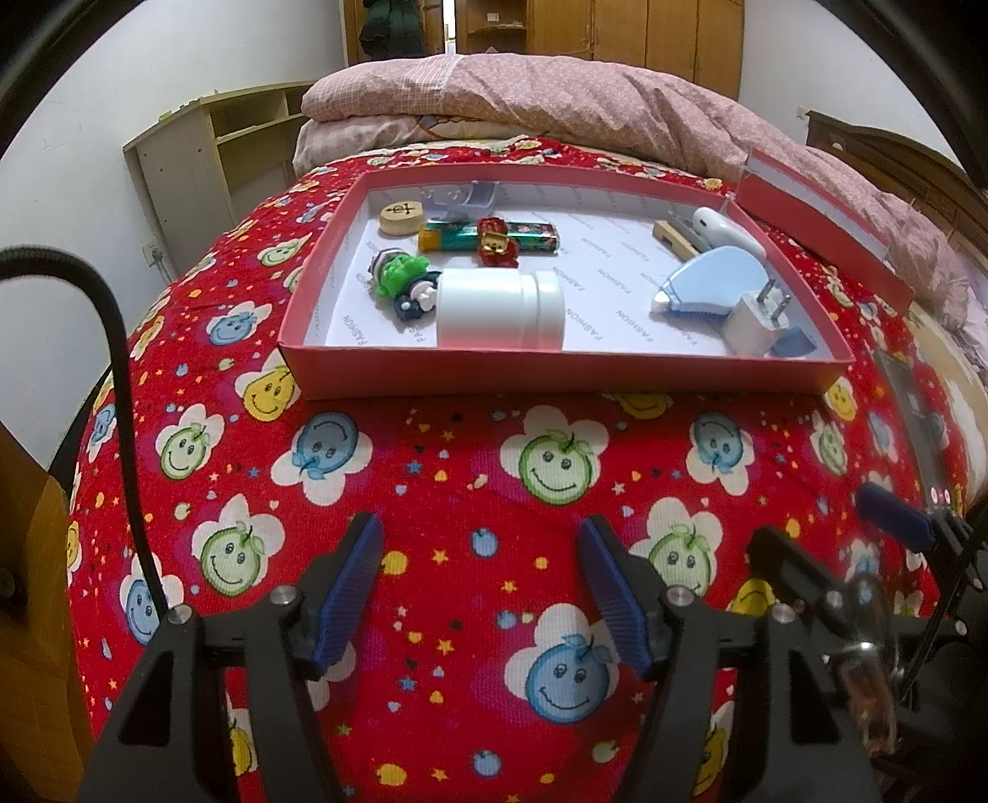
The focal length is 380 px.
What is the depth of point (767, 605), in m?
0.099
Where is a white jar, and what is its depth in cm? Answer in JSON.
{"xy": [501, 309], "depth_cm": 11.9}
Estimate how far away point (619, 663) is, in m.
0.095
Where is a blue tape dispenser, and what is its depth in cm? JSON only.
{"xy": [711, 291], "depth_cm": 16.1}
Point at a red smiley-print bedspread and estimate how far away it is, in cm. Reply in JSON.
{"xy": [433, 470], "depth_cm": 13.1}
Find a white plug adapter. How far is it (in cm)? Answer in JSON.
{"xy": [757, 322], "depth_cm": 14.1}
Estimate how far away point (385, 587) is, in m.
0.110
